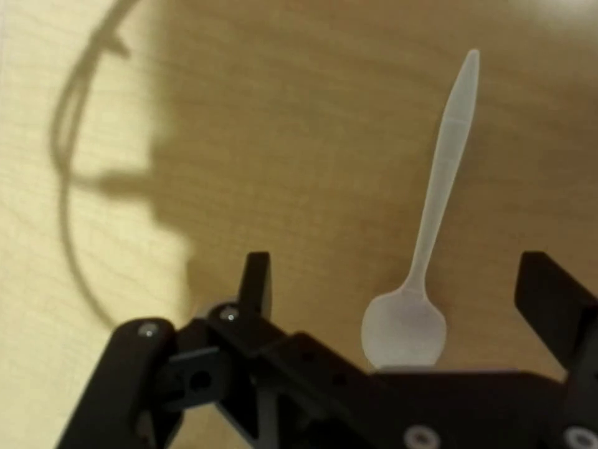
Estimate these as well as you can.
Input: How far is the spot at column 465, row 279 from me, looking through this camera?
Output: It's about 0.186 m away.
Input: Quick one: depth of the white plastic spoon at column 449, row 150?
Output: Around 0.180 m.
Input: From the camera's point of view, is the spot at column 313, row 57 or the spot at column 246, row 280 farther away?
Output: The spot at column 313, row 57.
Input: Okay, the spot at column 197, row 88 versus the spot at column 571, row 244: which one's closer to the camera?
Output: The spot at column 571, row 244 is closer to the camera.
Input: From where this photo was taken, how far away is the spot at column 547, row 59?
Output: Close to 0.166 m.
Input: From where this photo was taken, how far away is the spot at column 486, row 307?
Output: It's 0.185 m away.
Input: I want to know how far the spot at column 486, row 307 is from the spot at column 246, row 280.
Output: Just about 0.106 m.
